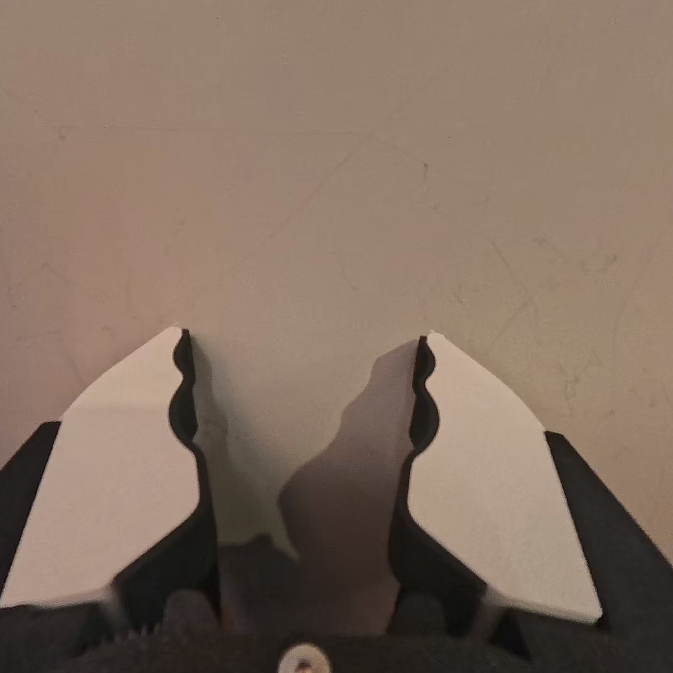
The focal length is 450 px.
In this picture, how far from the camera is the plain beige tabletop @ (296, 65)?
I'd say 0.170 m.

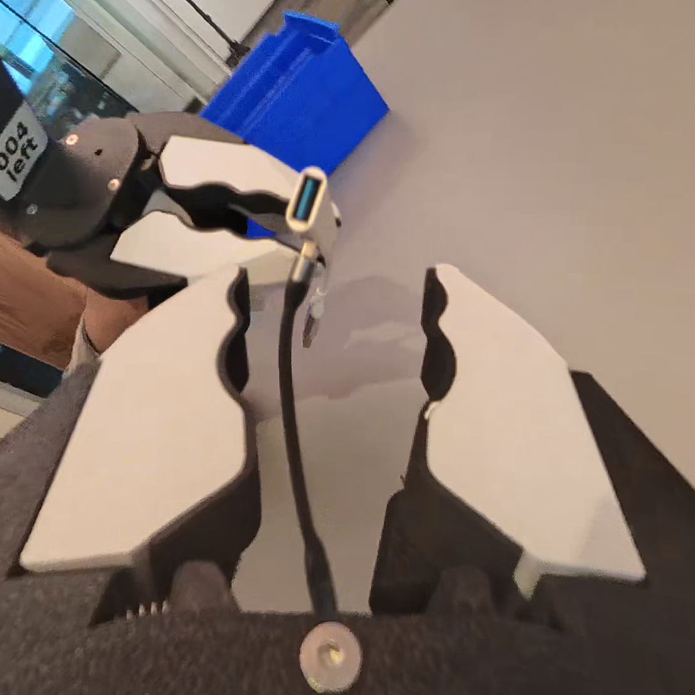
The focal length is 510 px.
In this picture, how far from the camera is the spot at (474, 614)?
I'd say 0.059 m.

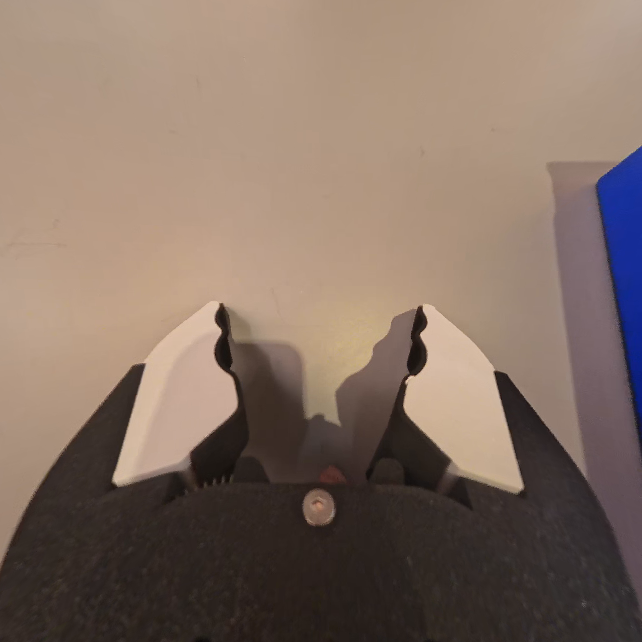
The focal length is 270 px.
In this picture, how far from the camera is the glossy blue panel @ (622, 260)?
I'd say 0.142 m.

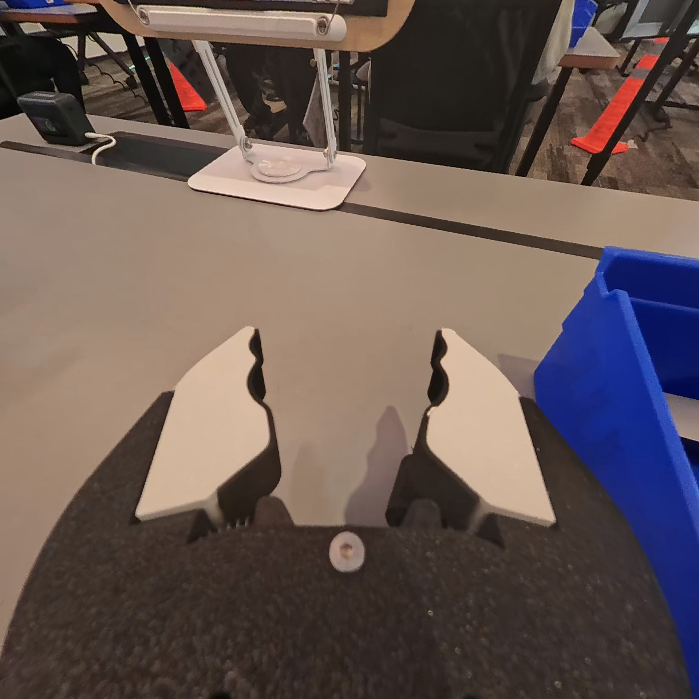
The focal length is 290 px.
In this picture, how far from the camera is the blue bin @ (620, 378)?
I'd say 0.121 m.

